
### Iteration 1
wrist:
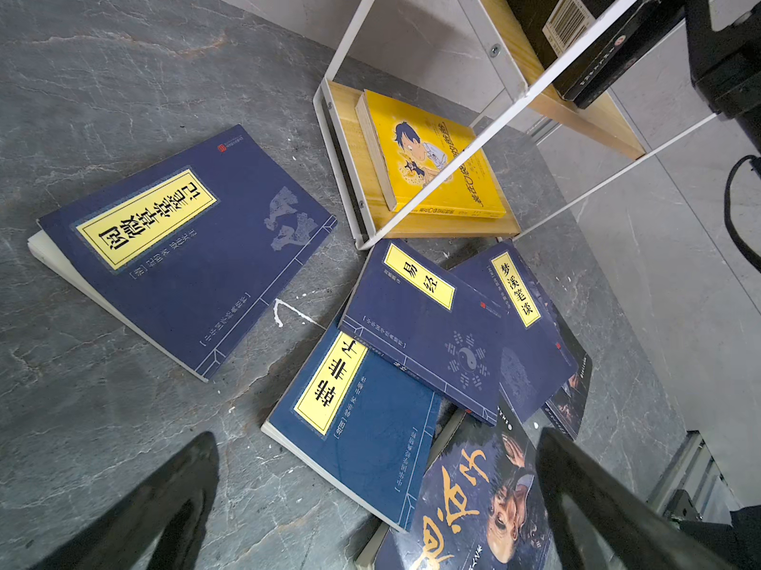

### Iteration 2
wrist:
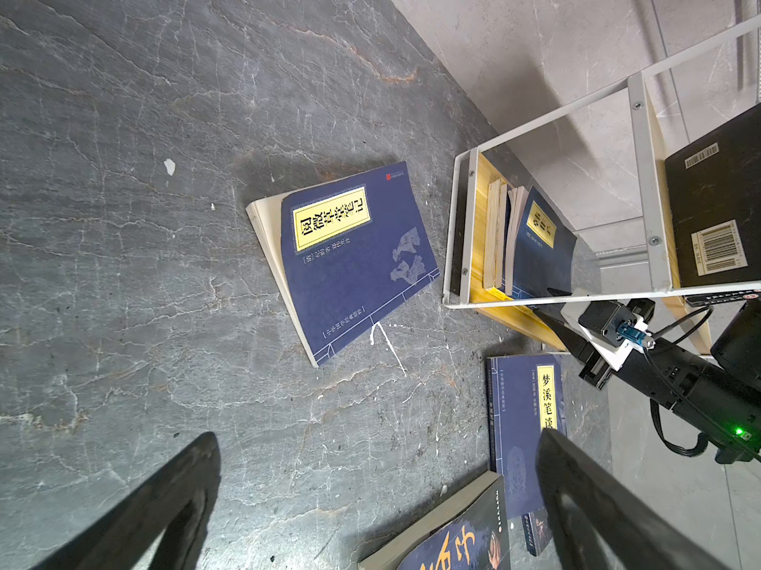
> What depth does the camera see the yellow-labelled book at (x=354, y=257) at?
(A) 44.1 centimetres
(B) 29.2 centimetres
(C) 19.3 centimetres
(B) 29.2 centimetres
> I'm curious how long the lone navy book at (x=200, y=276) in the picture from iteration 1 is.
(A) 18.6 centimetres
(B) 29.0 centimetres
(A) 18.6 centimetres
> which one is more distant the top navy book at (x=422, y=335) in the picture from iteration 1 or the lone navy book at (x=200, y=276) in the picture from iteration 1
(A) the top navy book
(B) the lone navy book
(A) the top navy book
